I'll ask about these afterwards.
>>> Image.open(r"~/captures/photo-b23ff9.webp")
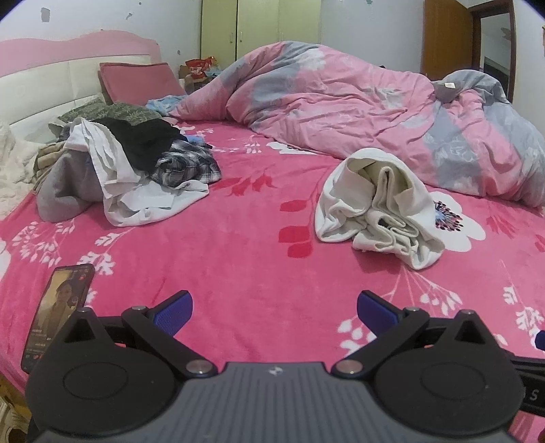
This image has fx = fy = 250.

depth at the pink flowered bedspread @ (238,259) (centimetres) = 30.7
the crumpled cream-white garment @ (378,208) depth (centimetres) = 32.6
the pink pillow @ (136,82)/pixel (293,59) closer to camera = pixel (293,59)
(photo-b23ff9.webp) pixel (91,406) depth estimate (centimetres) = 3.5
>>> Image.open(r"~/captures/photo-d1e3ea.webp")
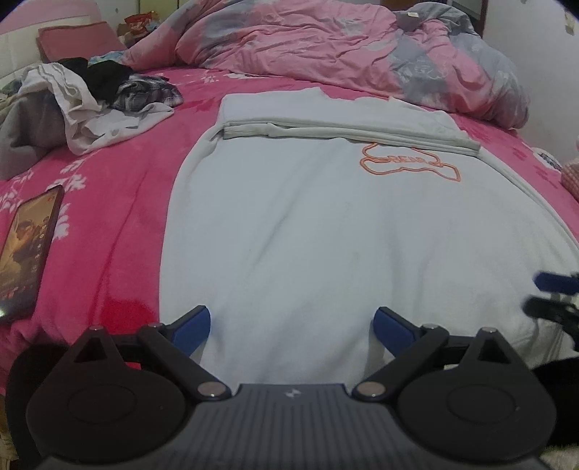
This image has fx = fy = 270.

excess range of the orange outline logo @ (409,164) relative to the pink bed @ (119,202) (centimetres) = 8.4
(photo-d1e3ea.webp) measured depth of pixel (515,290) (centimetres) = 16.4
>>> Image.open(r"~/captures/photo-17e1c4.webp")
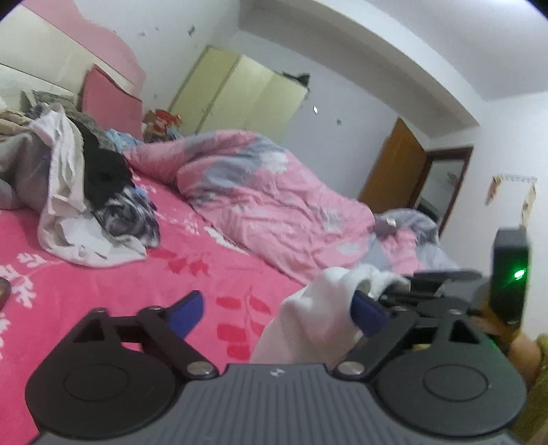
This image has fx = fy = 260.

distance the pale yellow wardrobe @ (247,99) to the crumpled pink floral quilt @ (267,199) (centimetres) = 157.2
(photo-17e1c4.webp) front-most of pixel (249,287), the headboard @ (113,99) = pixel (249,287)
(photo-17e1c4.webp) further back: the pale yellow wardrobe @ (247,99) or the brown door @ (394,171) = brown door
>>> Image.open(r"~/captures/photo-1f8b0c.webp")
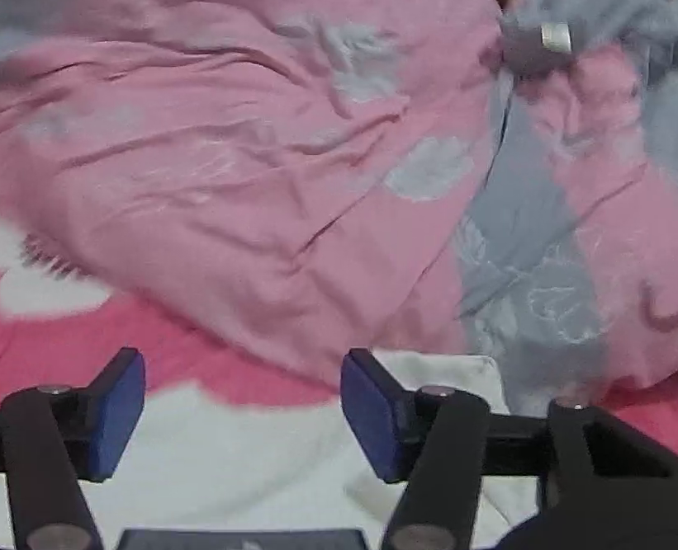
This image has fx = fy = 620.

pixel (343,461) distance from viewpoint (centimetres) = 45.5
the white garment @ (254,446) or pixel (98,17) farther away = pixel (98,17)
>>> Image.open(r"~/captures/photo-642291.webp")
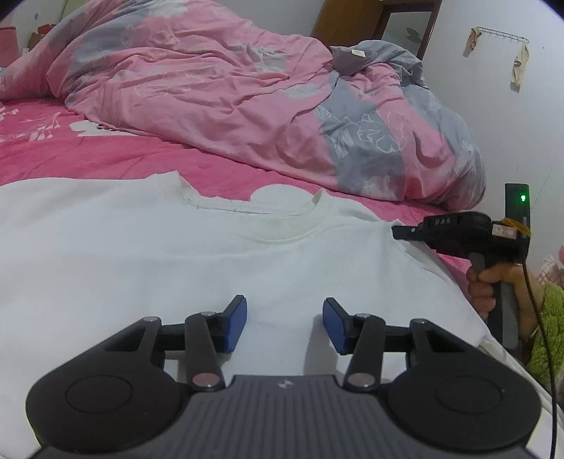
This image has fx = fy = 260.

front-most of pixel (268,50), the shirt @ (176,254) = shirt @ (176,254)
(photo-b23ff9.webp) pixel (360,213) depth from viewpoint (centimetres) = 33.4
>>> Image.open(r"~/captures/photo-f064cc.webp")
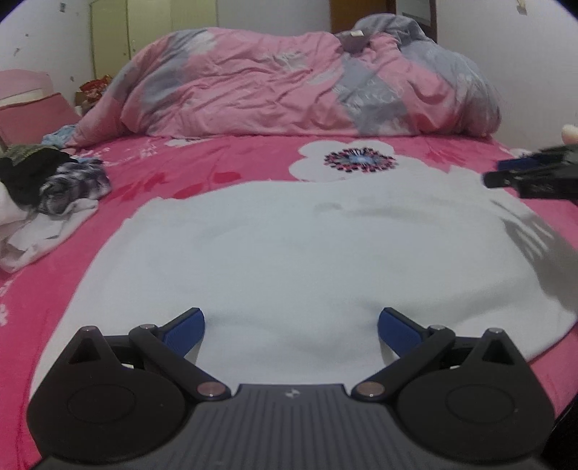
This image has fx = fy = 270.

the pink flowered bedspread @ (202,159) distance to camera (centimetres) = 47.7
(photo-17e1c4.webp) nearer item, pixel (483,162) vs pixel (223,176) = pixel (223,176)
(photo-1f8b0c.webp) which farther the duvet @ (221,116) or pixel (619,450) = duvet @ (221,116)
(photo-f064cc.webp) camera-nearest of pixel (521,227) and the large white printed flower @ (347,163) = pixel (521,227)
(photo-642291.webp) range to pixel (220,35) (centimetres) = 48.3
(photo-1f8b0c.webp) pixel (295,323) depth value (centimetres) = 50.6
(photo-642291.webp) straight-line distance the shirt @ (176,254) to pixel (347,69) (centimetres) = 67.1
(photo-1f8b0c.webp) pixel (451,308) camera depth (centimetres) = 52.5
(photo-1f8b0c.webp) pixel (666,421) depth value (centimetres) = 61.8
